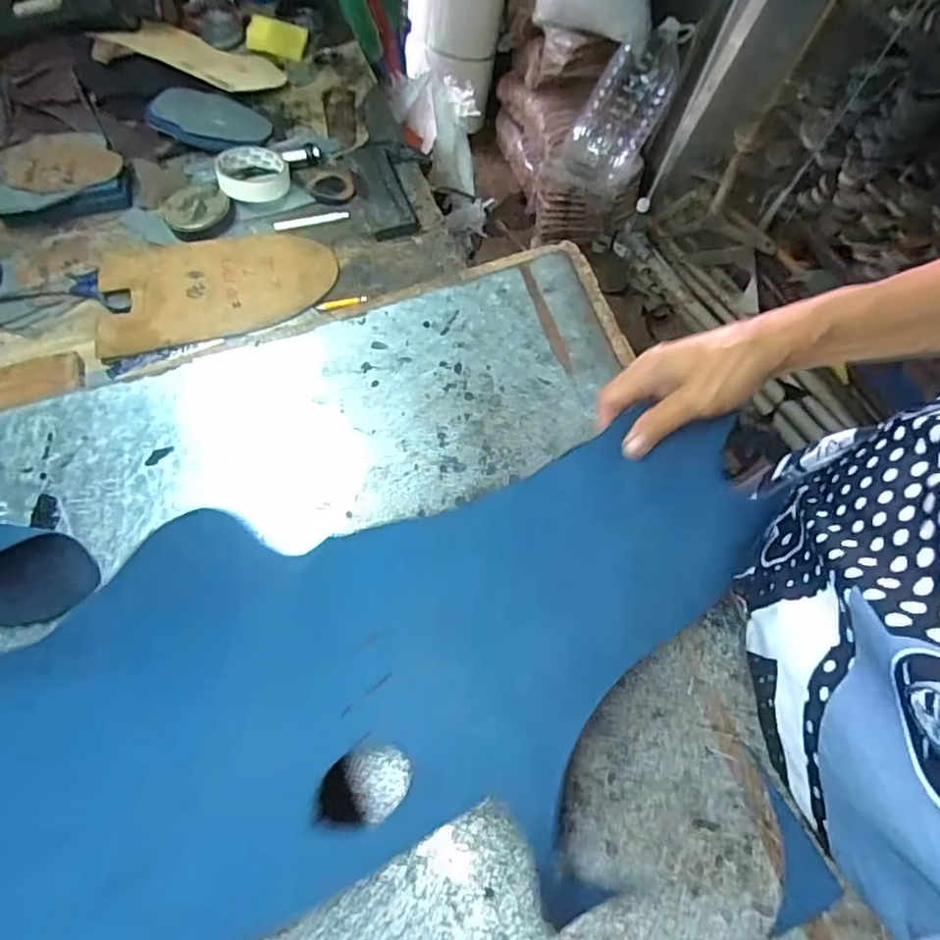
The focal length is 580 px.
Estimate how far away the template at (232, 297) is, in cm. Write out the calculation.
Edges: (100, 316), (338, 274)
True size ≈ 27.4 cm
Size in pixels = √((338 − 100)² + (316 − 274)²) = 242 px
Distance = focal length × true size ÷ size in pixels = 580 × 27.4 ÷ 242 = 65.7 cm
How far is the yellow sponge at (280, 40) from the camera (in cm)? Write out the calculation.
Edges: (245, 30), (306, 47)
True size ≈ 9.7 cm
Size in pixels = √((306 − 245)² + (47 − 30)²) = 63 px
Distance = focal length × true size ÷ size in pixels = 580 × 9.7 ÷ 63 = 89.3 cm
